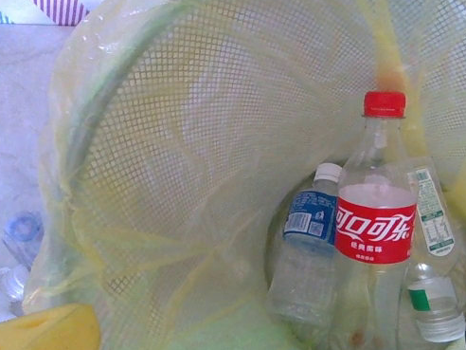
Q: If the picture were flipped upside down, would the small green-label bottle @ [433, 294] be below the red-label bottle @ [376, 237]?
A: no
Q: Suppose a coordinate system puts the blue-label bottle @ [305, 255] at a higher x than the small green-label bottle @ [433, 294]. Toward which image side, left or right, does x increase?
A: left
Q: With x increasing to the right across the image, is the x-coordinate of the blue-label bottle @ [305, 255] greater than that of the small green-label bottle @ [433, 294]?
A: no
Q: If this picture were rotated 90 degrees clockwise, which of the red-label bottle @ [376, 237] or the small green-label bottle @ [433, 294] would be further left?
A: the small green-label bottle
